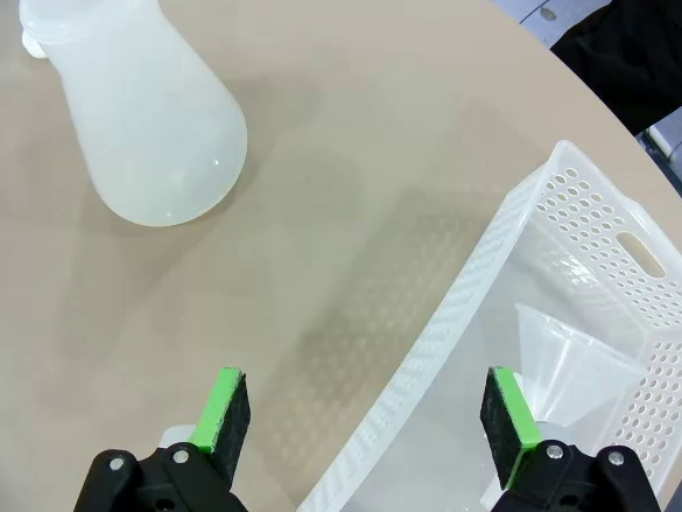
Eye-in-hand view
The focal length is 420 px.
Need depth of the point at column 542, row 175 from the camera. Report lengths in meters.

0.217 meters

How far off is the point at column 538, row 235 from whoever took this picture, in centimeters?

29.2 centimeters

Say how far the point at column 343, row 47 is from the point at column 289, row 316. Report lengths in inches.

7.8 inches

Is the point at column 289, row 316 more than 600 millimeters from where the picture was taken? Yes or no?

no

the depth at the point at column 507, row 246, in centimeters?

20.8 centimeters

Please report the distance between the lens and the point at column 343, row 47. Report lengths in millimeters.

290 millimeters

